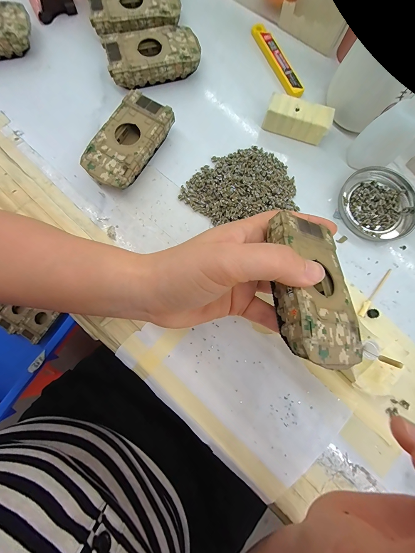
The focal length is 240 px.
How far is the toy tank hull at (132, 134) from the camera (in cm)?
24.6
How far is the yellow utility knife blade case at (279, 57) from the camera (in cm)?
27.8
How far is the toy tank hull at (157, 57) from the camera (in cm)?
26.5
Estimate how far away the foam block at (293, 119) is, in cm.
25.6
